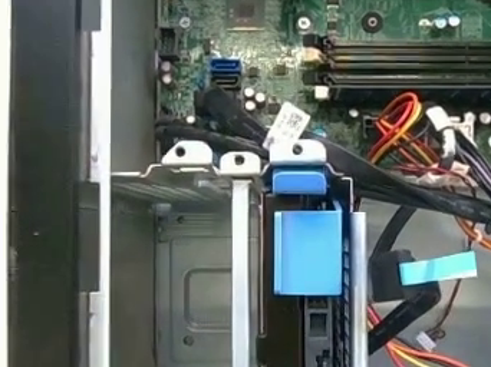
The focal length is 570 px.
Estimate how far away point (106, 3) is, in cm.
16.8
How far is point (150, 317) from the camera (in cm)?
31.1
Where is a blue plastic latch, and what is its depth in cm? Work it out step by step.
Pixel: (309, 234)
Opposite edges: (308, 211), (308, 296)
Span in the image = 296 - 211 = 85 px
Physical span ≈ 2.6 cm
Depth = focal length × physical span / span in the image = 570 × 2.6 / 85 = 17.4 cm
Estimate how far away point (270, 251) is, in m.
0.181
